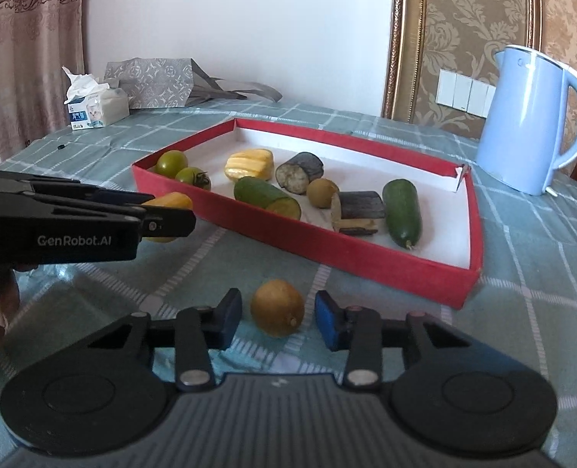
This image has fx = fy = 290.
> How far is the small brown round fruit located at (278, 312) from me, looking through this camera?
5.0 inches
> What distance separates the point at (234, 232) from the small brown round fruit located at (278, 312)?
4.5 inches
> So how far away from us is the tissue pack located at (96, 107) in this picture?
18.4 inches
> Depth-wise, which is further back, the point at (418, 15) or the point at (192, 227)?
The point at (418, 15)
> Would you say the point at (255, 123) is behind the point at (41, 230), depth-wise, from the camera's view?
Yes
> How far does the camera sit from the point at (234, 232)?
8.9 inches
